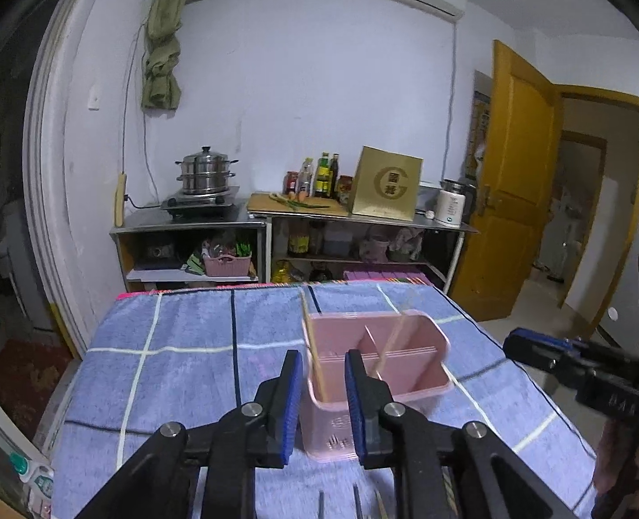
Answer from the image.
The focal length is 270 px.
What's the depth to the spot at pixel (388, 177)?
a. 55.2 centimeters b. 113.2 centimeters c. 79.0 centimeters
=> b
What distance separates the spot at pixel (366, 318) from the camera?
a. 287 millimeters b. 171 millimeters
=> a
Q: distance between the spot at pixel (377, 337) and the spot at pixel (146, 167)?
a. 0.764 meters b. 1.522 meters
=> b
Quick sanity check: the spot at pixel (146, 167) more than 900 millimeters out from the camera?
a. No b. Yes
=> b
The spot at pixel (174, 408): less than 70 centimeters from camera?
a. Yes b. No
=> a
